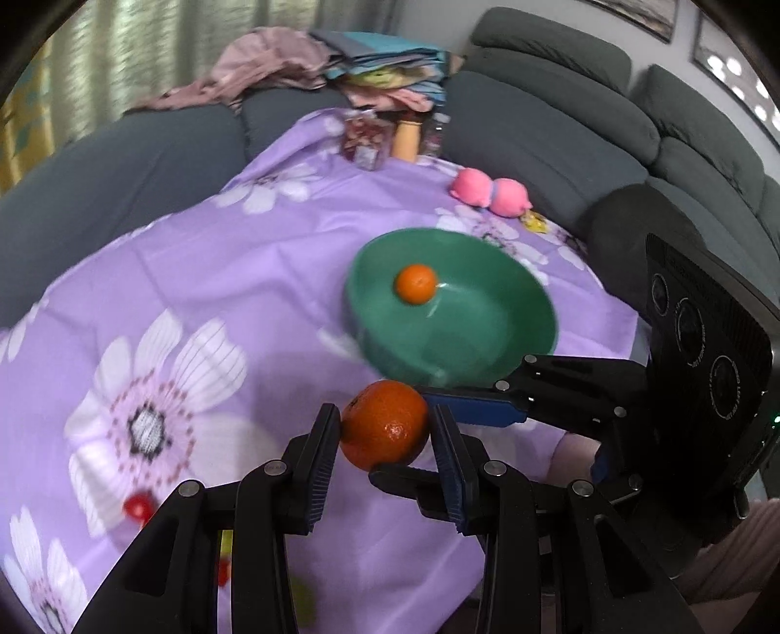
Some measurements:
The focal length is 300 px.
Operator: I'd like to know which is nearer the camera: the small orange seen at x=416, y=284 or the grey sofa seen at x=561, y=127.
Robot: The small orange
Operator: Between the jar seen at x=366, y=142 and the big orange seen at x=385, y=429, what's the distance?
Robot: Approx. 636 mm
Operator: Give the 3D distance separating the small orange seen at x=416, y=284 and the purple flowered cloth seen at x=195, y=273.
Robot: Approx. 279 mm
Operator: Estimate how far the green bowl seen at x=488, y=337 lies from the grey sofa seen at x=561, y=127 in the physical scene.
Robot: Approx. 689 mm
